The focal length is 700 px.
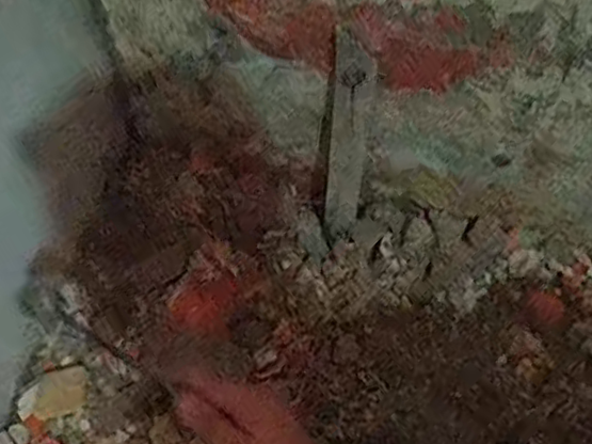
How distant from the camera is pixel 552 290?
87.1cm

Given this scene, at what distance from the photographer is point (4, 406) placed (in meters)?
0.835

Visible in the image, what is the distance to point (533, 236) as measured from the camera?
872mm

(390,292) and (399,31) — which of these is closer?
(399,31)

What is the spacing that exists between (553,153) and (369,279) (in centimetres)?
28.1

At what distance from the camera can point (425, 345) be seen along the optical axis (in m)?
0.871

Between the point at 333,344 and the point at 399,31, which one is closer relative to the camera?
the point at 399,31

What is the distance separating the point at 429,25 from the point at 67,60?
42.7 centimetres

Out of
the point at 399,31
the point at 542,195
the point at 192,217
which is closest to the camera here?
the point at 399,31

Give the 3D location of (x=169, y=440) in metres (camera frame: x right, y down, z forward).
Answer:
(-0.146, 0.252, 0.813)

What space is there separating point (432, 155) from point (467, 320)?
0.712 feet

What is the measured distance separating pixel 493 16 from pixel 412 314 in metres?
0.397

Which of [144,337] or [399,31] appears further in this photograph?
[144,337]

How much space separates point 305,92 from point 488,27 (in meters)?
0.236

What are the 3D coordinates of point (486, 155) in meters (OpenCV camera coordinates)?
(0.224, -0.078, 0.810)

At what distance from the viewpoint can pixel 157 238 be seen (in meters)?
0.938

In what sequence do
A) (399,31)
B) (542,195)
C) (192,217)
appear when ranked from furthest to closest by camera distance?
(192,217) > (542,195) > (399,31)

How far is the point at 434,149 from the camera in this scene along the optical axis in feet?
2.708

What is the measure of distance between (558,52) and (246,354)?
0.477 m

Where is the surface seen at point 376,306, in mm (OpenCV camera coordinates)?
(102, 109, 890)

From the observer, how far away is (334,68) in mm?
750

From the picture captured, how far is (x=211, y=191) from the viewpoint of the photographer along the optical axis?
0.962 metres

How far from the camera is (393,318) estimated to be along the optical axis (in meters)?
0.883
